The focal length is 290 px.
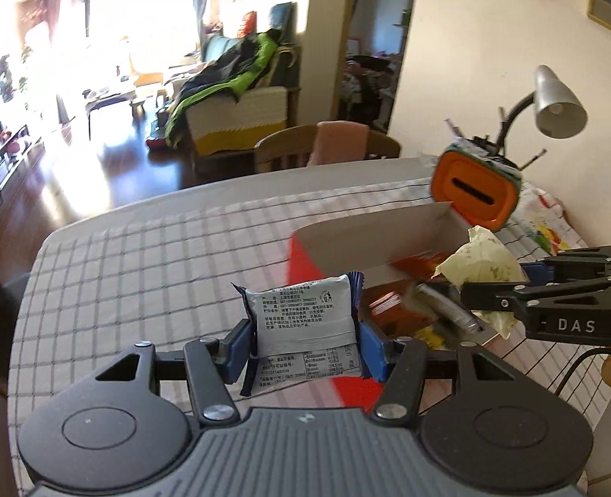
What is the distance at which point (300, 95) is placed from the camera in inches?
77.55

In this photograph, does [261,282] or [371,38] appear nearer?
[261,282]

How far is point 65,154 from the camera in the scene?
2.40 meters

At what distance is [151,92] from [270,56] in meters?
2.60

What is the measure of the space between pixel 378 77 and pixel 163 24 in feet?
10.01

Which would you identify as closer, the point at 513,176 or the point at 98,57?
the point at 513,176

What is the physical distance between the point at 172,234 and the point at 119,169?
2266 mm

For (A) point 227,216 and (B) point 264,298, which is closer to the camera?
(B) point 264,298

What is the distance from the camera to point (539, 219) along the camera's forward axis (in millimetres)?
581

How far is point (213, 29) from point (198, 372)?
4701 millimetres

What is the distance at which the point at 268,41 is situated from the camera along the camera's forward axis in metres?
1.59

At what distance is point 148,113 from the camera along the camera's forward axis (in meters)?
3.03

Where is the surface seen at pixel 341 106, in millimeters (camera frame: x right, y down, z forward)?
(431, -1723, 3270)

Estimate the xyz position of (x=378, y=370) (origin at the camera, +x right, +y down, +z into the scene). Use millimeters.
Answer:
(27, 45, 101)

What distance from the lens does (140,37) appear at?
2.83 meters

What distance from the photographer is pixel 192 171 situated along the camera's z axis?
208.6cm

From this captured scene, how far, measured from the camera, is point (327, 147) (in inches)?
32.39

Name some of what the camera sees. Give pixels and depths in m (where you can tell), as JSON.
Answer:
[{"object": "grey desk lamp", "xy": [557, 103]}, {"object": "silver snack packet", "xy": [305, 316], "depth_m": 0.149}, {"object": "checked tablecloth", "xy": [152, 268], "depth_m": 0.413}, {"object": "red-edged cardboard box", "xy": [372, 233], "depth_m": 0.400}]
